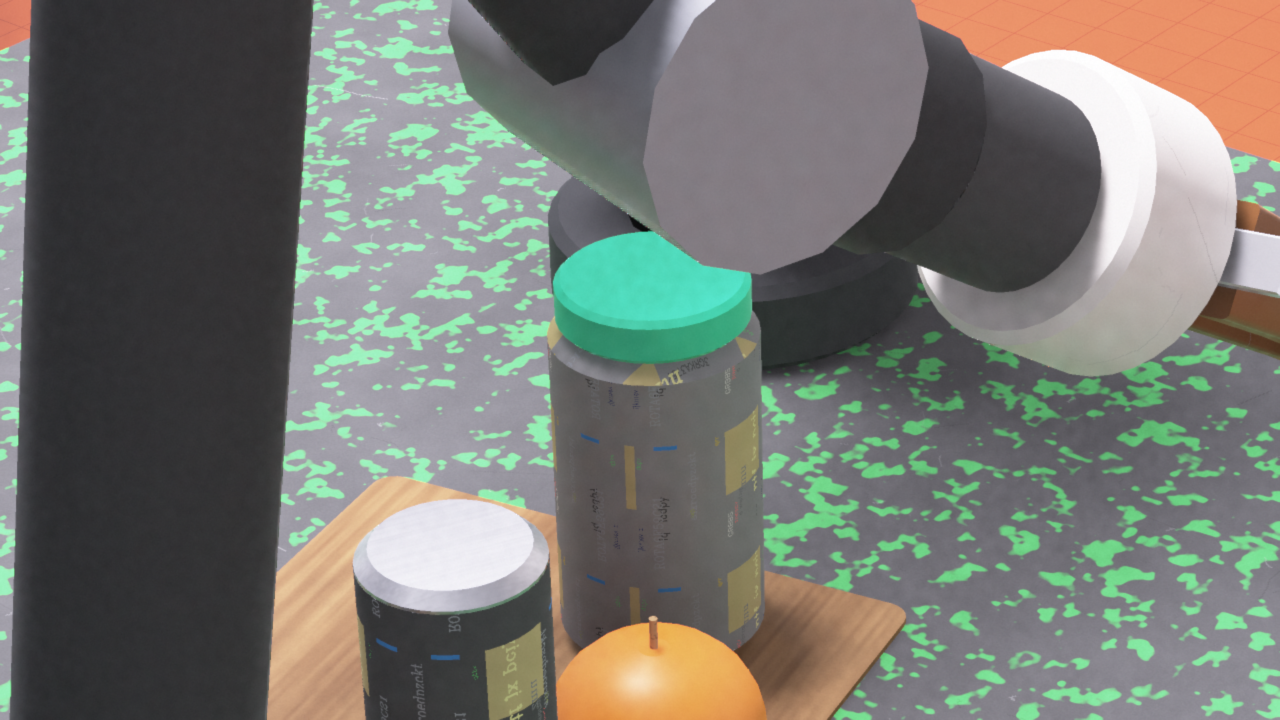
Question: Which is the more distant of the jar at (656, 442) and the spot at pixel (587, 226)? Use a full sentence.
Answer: Of the two, the jar at (656, 442) and the spot at pixel (587, 226), the farther is the spot at pixel (587, 226).

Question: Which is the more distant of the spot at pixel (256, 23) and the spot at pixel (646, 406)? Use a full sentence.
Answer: Of the two, the spot at pixel (256, 23) and the spot at pixel (646, 406), the farther is the spot at pixel (646, 406).

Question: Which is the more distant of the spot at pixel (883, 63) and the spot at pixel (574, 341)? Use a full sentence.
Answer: Of the two, the spot at pixel (883, 63) and the spot at pixel (574, 341), the farther is the spot at pixel (574, 341).

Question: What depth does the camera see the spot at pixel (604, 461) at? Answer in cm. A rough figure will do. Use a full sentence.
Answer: The spot at pixel (604, 461) has a depth from the camera of 109 cm.

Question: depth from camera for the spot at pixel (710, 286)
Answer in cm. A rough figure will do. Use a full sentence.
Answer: The spot at pixel (710, 286) sits 109 cm from the camera.

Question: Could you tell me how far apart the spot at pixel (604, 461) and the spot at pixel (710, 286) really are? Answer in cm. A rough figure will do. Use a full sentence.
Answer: A string stretched from the spot at pixel (604, 461) to the spot at pixel (710, 286) would measure 6 cm.

